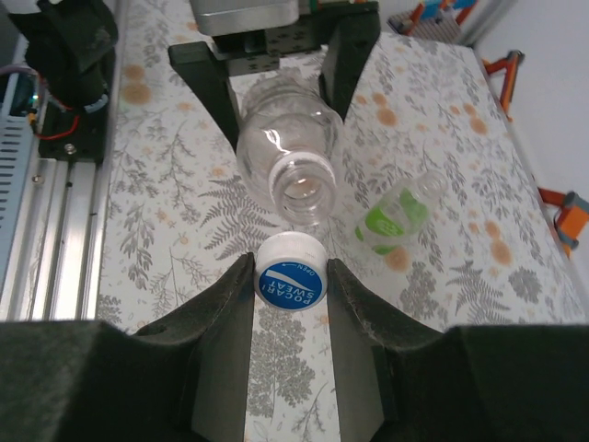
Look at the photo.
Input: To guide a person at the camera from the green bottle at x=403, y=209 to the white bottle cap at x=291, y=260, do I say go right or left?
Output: Left.
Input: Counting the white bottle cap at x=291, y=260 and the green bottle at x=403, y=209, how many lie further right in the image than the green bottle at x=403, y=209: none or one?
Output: None.
